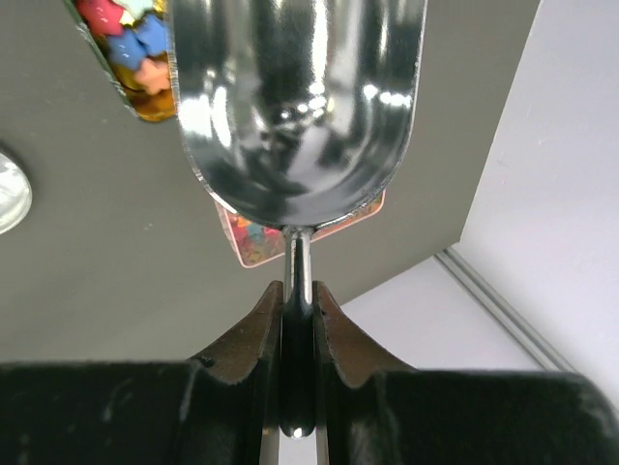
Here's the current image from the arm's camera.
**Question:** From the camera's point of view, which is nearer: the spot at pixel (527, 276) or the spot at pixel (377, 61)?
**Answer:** The spot at pixel (377, 61).

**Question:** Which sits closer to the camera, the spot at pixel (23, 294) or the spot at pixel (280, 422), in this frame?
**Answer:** The spot at pixel (280, 422).

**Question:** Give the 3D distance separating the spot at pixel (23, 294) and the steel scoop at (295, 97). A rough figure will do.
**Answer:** Approximately 36 centimeters.

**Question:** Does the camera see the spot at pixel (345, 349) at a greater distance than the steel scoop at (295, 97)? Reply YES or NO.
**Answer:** NO.

